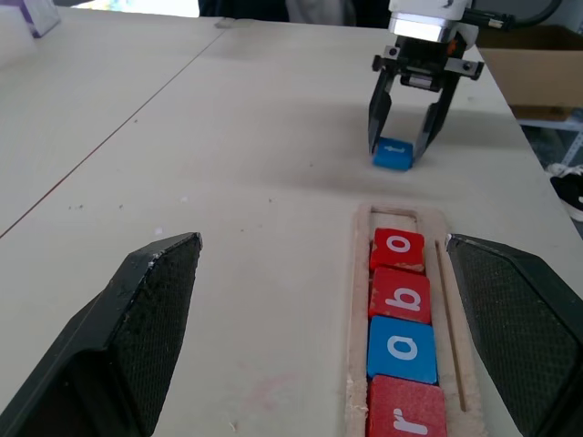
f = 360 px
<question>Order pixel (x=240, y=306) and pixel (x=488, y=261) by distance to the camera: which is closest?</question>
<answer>pixel (x=488, y=261)</answer>
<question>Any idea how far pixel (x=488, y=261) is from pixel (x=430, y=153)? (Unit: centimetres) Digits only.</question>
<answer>25.1</answer>
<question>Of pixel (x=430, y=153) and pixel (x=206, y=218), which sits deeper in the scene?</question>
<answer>pixel (x=430, y=153)</answer>
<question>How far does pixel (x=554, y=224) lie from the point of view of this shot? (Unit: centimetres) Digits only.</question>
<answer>24.9</answer>
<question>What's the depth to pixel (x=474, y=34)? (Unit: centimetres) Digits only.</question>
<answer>28.3</answer>
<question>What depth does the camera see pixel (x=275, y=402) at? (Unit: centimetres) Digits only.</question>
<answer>15.6</answer>
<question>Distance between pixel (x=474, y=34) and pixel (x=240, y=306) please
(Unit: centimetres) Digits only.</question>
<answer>27.9</answer>
